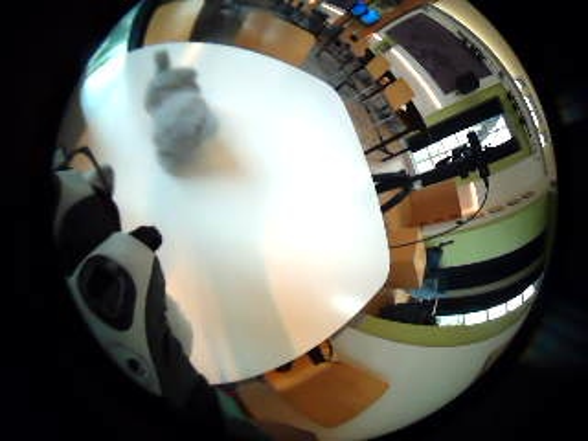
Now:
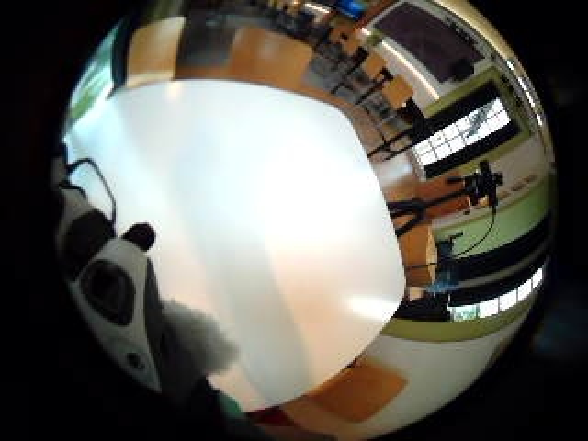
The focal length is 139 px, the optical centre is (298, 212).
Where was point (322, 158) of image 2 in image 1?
[302, 117]
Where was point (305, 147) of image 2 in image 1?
[287, 107]
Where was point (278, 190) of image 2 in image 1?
[256, 126]
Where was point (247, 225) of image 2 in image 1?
[223, 142]
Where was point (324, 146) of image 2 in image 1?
[305, 110]
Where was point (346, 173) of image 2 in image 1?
[324, 135]
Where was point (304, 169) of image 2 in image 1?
[283, 119]
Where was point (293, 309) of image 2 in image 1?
[252, 230]
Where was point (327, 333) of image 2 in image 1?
[293, 279]
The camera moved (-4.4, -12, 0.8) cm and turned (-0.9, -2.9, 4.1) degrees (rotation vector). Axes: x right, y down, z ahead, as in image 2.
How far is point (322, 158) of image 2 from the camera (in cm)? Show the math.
In image 1: (302, 117)
Lens distortion: too large to triangulate
Estimated depth ≈ 28.4 cm
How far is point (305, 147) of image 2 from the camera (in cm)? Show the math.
In image 1: (287, 107)
Lens distortion: too large to triangulate
Estimated depth ≈ 26.7 cm
